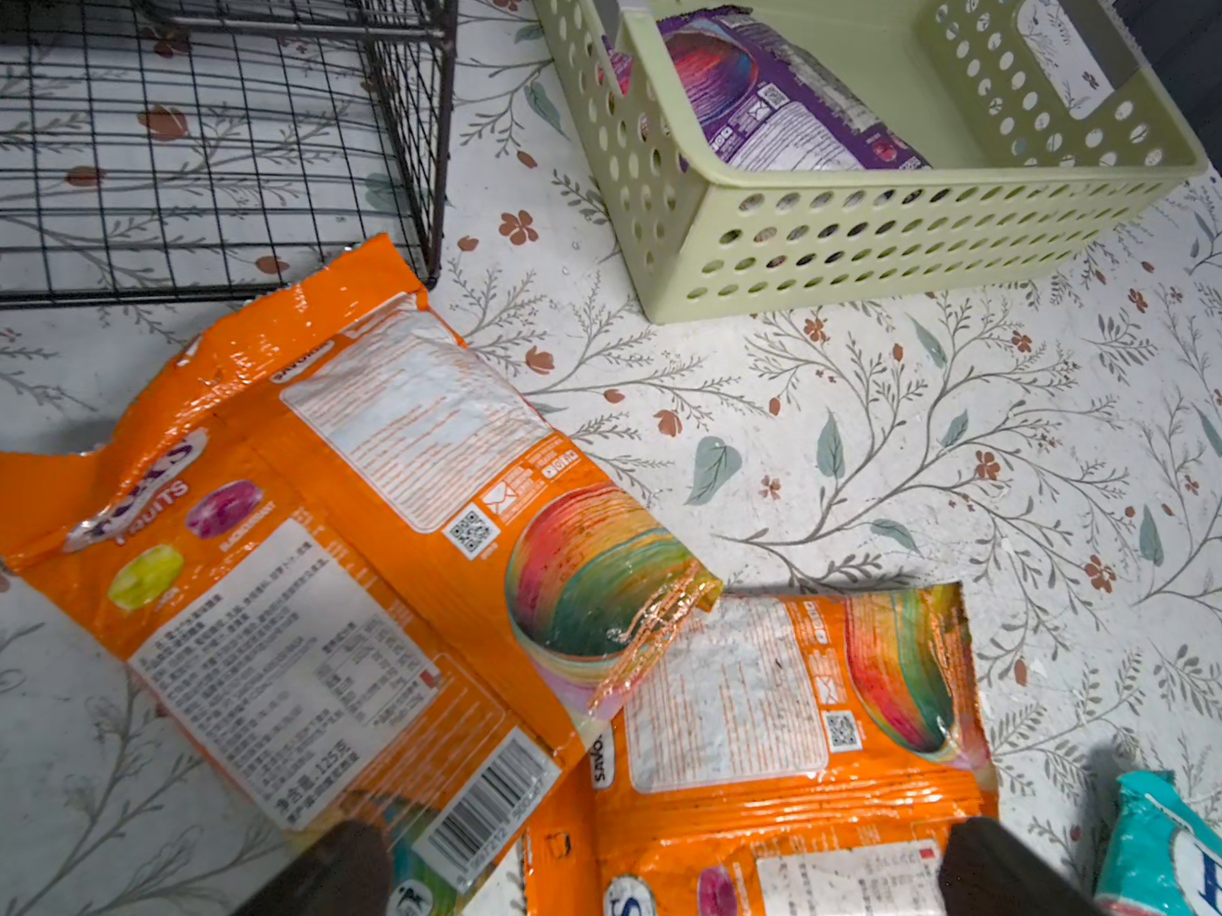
<question>For the orange candy bag located at 379,586, is its width over 9.6 centimeters? True or false?</question>
<answer>True.</answer>
<question>Let me know the depth of the basket located at 736,243. Reply in plain English.</question>
<answer>Roughly 21.3 centimeters from the viewpoint.</answer>
<question>Which object has the greater depth, the orange candy bag located at 379,586 or the purple candy bag located at 782,118? Reply in plain English.</question>
<answer>The more distant is the purple candy bag.</answer>
